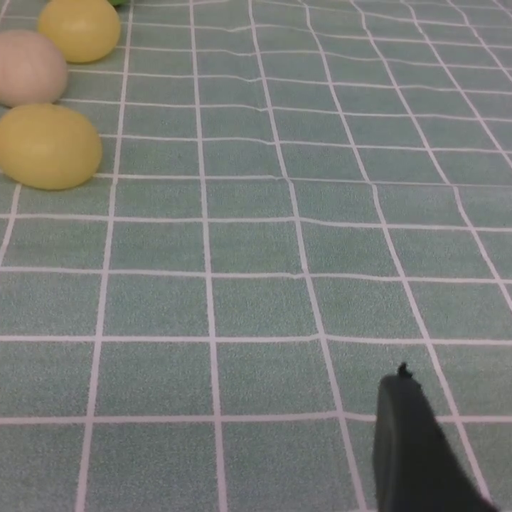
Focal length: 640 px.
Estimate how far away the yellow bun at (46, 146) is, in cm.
33.9
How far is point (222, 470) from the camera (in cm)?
23.3
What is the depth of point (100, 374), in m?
0.26
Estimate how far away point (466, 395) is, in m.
0.27
